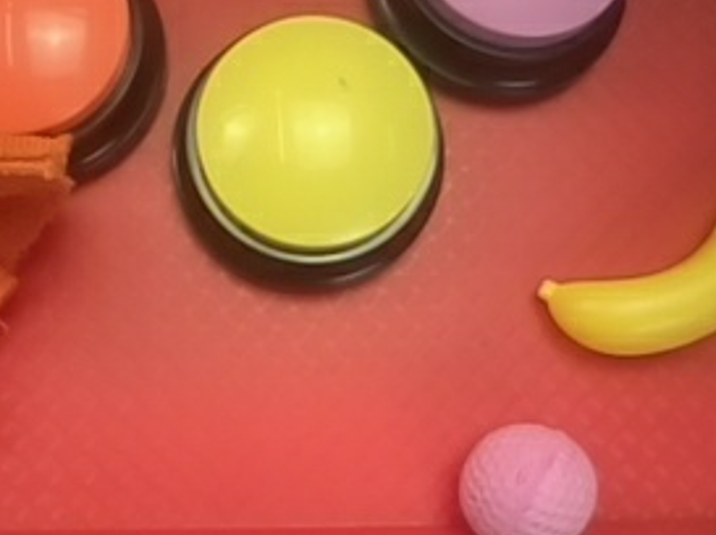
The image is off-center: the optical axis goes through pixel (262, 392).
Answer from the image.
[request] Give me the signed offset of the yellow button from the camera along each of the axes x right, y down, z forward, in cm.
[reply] (1.4, -7.4, 25.7)
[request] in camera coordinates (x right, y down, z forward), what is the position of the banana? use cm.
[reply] (13.3, -3.5, 27.6)
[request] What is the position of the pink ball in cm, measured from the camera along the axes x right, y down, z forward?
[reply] (8.0, 2.9, 26.0)
